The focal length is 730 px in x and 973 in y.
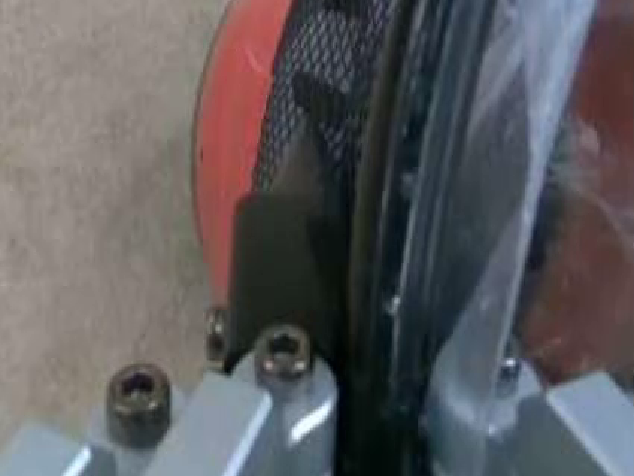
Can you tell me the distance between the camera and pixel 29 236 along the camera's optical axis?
1.249 ft

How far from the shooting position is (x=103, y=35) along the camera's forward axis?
0.393m

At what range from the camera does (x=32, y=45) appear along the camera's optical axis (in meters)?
0.385

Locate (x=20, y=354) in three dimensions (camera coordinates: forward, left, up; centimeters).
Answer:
(38.0, 15.9, -4.6)

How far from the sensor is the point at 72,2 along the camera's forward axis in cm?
39.0

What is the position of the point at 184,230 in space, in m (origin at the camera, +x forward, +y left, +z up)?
(0.399, 0.074, 0.003)

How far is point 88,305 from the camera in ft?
1.272

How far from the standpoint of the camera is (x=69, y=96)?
388 millimetres

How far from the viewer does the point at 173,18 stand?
1.323 feet

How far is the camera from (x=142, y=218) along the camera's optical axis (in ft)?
1.294

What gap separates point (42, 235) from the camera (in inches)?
15.06
